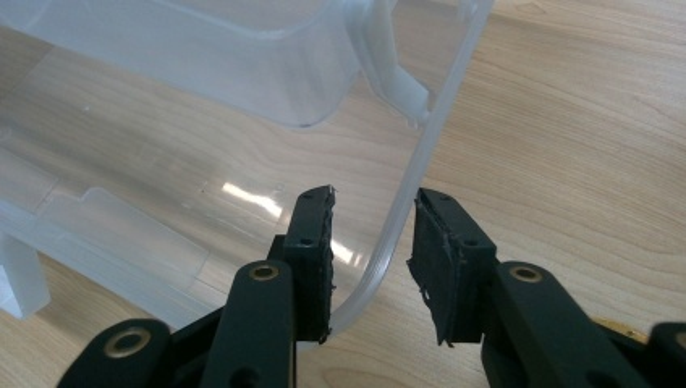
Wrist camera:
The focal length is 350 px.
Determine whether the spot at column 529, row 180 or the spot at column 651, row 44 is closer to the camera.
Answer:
spot at column 529, row 180
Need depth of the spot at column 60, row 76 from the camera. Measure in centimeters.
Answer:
26.7
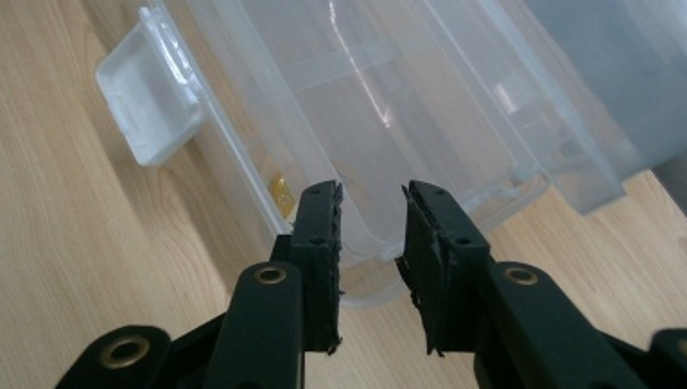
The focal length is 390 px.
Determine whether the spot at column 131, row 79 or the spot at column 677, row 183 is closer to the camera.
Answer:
spot at column 131, row 79
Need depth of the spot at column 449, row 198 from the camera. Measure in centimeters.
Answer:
10.1
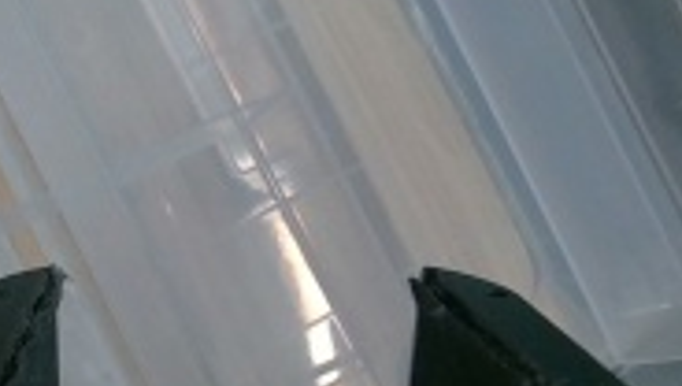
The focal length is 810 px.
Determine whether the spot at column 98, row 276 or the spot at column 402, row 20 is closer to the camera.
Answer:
spot at column 98, row 276
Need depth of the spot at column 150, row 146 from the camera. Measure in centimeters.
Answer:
33.8
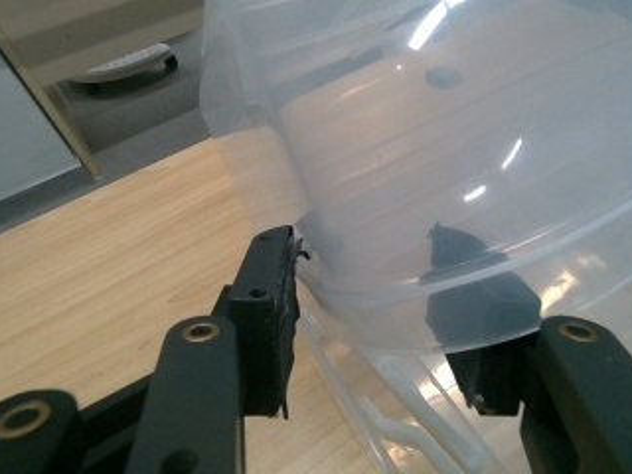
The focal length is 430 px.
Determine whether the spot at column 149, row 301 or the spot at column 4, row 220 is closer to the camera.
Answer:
spot at column 149, row 301
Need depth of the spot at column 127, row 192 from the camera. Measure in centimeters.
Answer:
43.9
